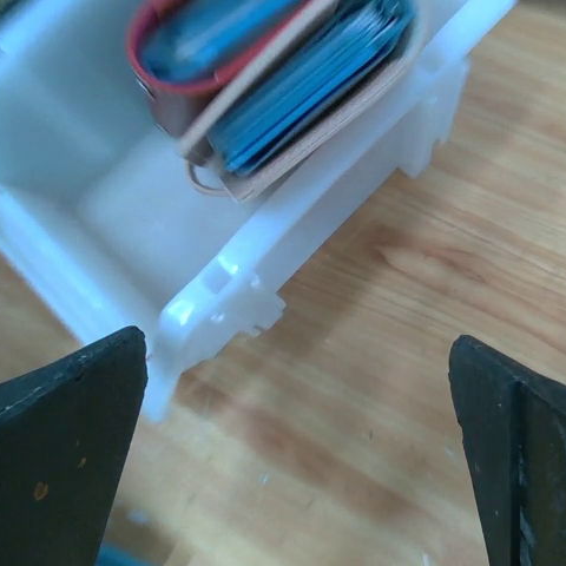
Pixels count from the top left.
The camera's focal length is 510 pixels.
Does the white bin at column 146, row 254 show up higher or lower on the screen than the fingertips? Higher
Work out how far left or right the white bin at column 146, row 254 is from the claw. Left: 0.070 metres
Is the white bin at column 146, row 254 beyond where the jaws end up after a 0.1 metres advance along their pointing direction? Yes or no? No
